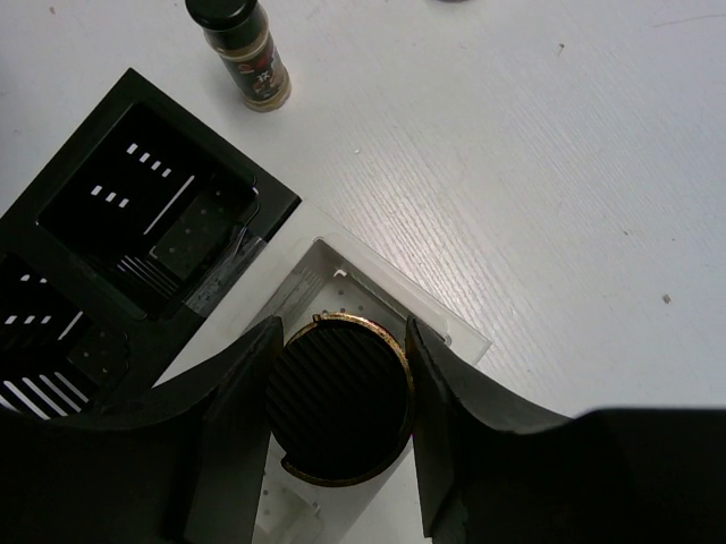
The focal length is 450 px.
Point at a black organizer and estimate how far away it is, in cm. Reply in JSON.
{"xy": [144, 206], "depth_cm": 27.5}
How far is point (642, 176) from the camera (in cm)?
33.0
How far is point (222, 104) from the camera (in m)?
0.345
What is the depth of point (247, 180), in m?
0.204
